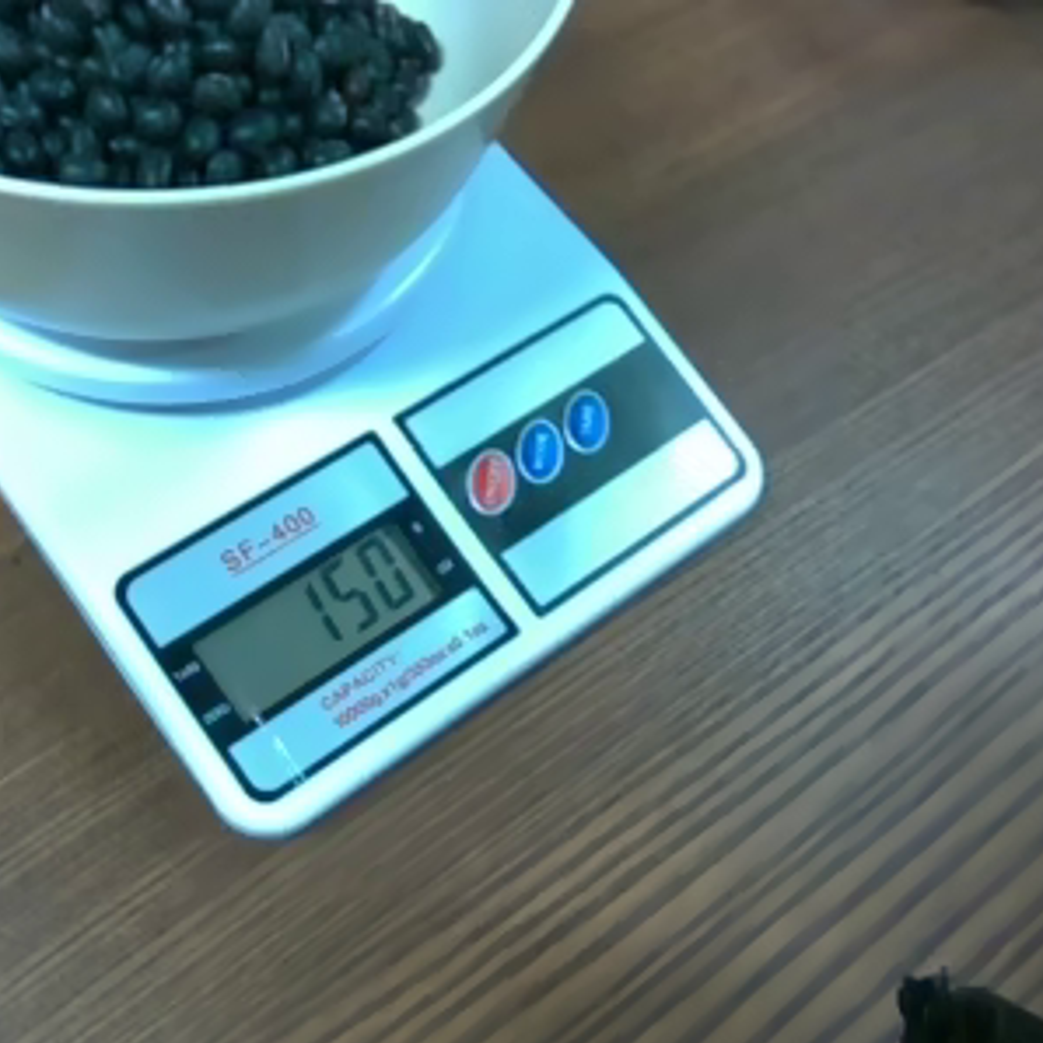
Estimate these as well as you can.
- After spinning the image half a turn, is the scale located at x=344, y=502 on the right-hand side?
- Yes.
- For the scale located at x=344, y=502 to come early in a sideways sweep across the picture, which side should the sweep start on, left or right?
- Left.
